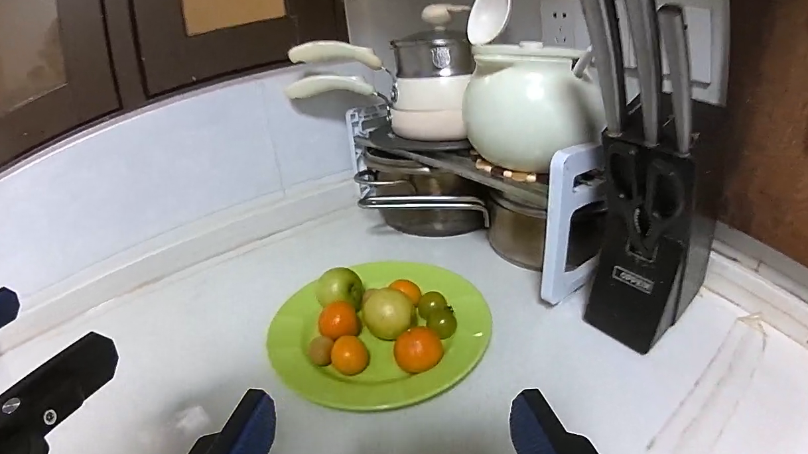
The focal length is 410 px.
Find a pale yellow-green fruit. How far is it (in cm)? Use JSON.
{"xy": [387, 313], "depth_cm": 37.2}
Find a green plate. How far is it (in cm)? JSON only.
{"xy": [460, 358], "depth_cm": 34.7}
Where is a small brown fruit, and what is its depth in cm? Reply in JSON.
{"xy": [321, 349], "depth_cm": 36.5}
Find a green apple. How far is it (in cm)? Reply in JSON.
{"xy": [339, 286], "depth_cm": 41.2}
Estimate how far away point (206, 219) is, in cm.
57.9
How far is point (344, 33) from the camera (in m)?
0.62
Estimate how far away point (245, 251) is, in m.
0.60
